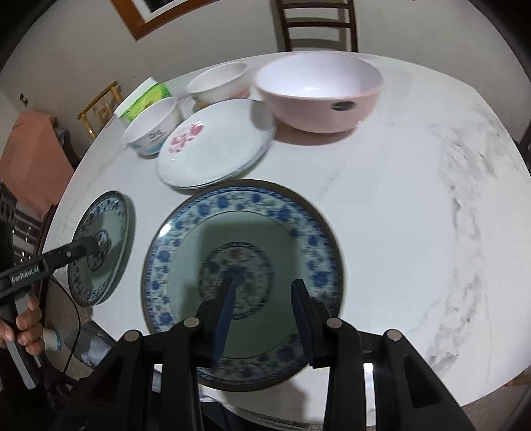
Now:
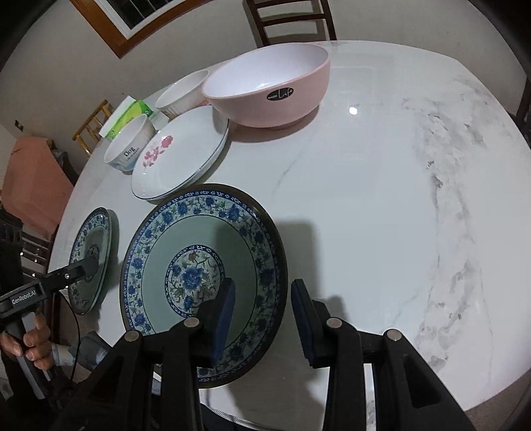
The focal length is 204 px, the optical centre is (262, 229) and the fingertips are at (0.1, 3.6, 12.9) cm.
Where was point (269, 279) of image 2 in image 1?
[323, 281]
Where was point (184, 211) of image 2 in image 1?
[225, 205]
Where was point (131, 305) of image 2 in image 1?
[155, 302]
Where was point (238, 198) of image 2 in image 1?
[292, 199]
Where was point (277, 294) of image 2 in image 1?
[335, 295]
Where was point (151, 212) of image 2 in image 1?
[184, 202]
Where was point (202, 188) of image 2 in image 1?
[249, 184]
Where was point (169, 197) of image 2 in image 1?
[208, 188]
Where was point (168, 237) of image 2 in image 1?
[203, 231]
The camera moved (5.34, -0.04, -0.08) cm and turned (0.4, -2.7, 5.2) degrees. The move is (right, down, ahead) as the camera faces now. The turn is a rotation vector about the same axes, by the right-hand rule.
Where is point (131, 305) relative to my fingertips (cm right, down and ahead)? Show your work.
Match in image 1: (155, 302)
Lens distortion: too large to triangulate
Estimated depth ~ 18.3 cm
Right of the camera ~ -14.6 cm
Down from the camera ~ 8.5 cm
From the fingertips = (right, down, depth) - fingertips = (-14.6, 8.5, 18.3) - (0.1, 3.6, 12.9) = (-14.7, 4.9, 5.4) cm
Would the fingertips close on that exact spot? no
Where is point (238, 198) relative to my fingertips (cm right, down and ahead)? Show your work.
Match in image 1: (292, 199)
Lens distortion: small
Corrected for the turn = (292, 199) rotated by (-0.4, 2.7, -5.2) degrees = (299, 197)
Shift in x = 299 - 238 = 61 px
Pixels from centre = 299 - 262 = 37 px
Depth = (focal length * move right - pixels from centre * move ahead) / shift = (204 * 5.34 - 37 * (-0.08)) / 61 = (1089.36 - (-2.96)) / 61 = 1092.32 / 61 = 17.9 cm
Right of the camera = (x - centre x) * depth / focal length = (238 - 262) * 17.9 / 204 = -2.1 cm
Down from the camera = (y - centre y) * depth / focal length = (198 - 229) * 17.9 / 204 = -2.7 cm
From the fingertips = (right, down, depth) - fingertips = (-2.1, -2.7, 17.9) - (0.1, 3.6, 12.9) = (-2.2, -6.3, 5.0) cm
Would the fingertips close on that exact spot? no
